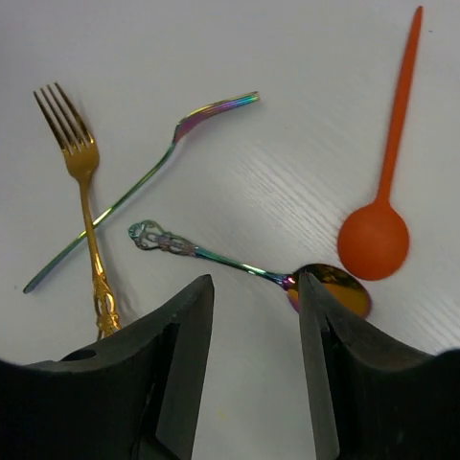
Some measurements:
Q: how far are the fingertips from the iridescent gold spoon near (x=149, y=237), in centimetres? 13.2 cm
Teleop check — nudging the hand 30 cm forward, would it still be short of the gold fork near (x=77, y=143)? no
left or right of the gripper, the gold fork near (x=77, y=143)? left
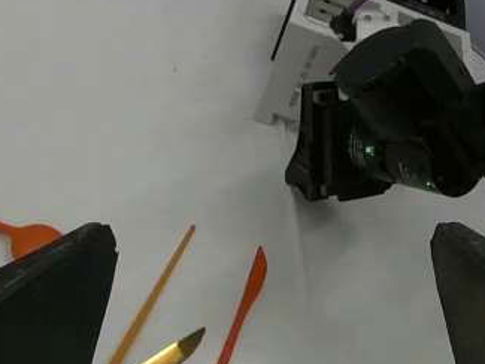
Q: how far are the fingertips from the thin utensil near (x=258, y=269), in centimetres? 35.9 cm
